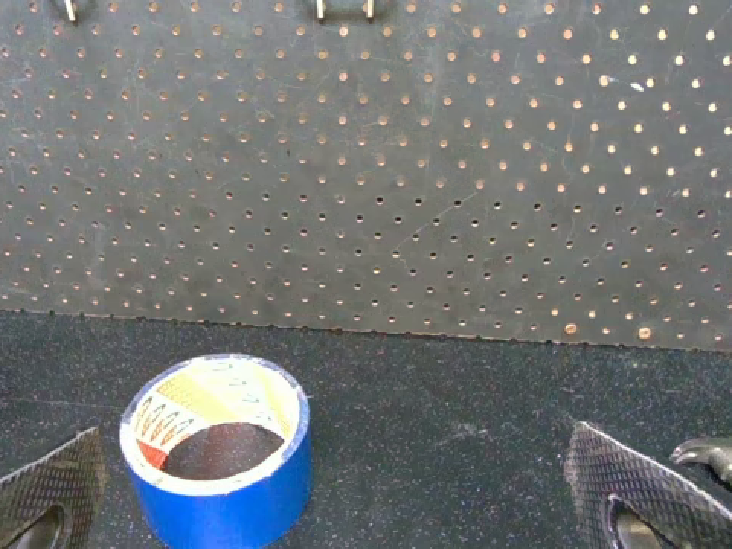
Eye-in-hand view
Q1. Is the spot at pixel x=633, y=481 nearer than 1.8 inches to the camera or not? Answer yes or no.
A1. no

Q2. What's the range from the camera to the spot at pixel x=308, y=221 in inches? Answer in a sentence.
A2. The z-distance from the camera to the spot at pixel x=308, y=221 is 12.4 inches.

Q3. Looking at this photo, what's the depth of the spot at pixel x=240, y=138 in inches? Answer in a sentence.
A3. Seen from the camera, the spot at pixel x=240, y=138 lies at a depth of 11.6 inches.

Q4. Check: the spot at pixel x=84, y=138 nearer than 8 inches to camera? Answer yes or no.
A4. no

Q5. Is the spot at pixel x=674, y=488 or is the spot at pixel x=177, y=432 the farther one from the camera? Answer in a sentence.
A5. Between the spot at pixel x=674, y=488 and the spot at pixel x=177, y=432, the more distant from the lens is the spot at pixel x=177, y=432.

